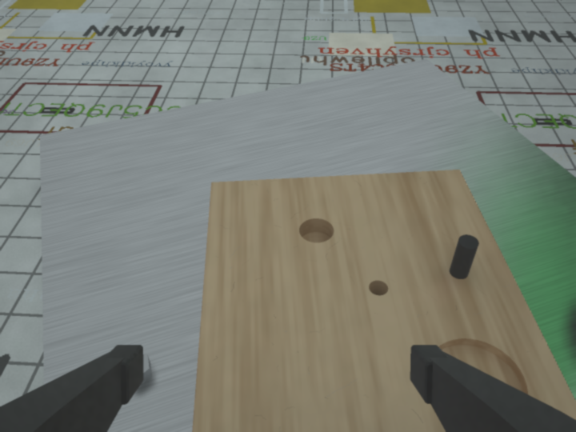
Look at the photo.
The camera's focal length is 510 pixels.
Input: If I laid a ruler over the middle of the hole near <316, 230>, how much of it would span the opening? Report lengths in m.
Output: 0.02
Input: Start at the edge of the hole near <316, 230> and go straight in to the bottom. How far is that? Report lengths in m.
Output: 0.01
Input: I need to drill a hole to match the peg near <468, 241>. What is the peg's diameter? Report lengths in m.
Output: 0.01
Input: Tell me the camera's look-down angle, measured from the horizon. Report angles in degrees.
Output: 43
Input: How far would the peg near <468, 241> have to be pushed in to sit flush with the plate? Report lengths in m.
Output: 0.02
